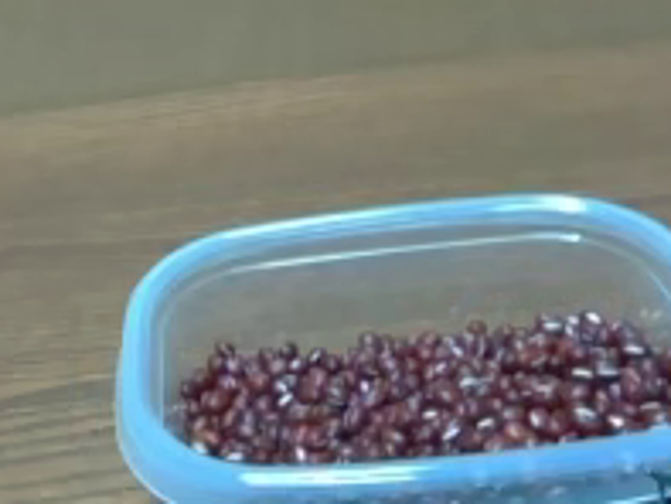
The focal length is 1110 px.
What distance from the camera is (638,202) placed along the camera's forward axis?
0.495 meters

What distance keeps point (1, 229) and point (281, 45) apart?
0.203m

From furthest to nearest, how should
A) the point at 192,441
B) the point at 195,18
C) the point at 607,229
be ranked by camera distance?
the point at 195,18
the point at 607,229
the point at 192,441

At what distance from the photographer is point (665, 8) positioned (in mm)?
646

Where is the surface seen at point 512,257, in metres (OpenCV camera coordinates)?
(0.052, 0.001, 0.359)

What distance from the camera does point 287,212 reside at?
0.502 metres

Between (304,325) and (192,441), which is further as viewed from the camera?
(304,325)

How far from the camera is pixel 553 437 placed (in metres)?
0.298

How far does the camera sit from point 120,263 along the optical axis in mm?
473

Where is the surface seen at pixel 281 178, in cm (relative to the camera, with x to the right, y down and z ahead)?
(-2.7, -3.5, 53.1)

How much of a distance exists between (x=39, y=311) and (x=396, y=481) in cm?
23.0

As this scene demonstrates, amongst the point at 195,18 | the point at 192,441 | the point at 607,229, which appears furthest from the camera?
the point at 195,18

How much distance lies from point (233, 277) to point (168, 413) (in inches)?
2.01

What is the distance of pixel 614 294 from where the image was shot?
34.8cm

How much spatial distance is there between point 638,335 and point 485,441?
66 millimetres

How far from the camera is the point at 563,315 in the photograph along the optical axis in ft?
1.171

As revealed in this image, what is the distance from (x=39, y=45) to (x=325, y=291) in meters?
0.321

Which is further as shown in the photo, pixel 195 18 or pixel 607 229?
pixel 195 18

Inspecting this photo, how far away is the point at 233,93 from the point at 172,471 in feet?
1.230

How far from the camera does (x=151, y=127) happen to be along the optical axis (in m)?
0.588

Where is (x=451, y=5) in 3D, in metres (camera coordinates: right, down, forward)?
(0.062, -0.137, 0.626)

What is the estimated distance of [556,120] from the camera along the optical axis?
56.5cm
